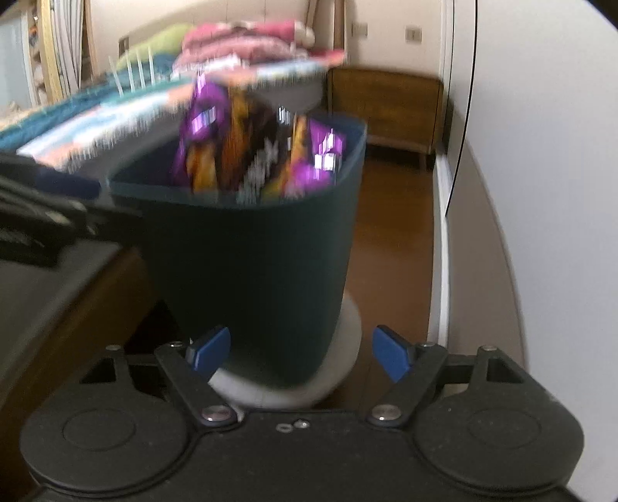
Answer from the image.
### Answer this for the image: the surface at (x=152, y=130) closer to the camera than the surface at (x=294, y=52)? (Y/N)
Y

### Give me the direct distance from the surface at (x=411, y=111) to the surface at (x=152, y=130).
998 mm

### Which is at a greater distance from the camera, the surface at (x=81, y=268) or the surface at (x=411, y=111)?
the surface at (x=411, y=111)

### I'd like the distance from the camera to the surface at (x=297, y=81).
831 mm

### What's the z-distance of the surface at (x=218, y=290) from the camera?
235 mm

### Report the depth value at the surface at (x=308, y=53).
1025 mm

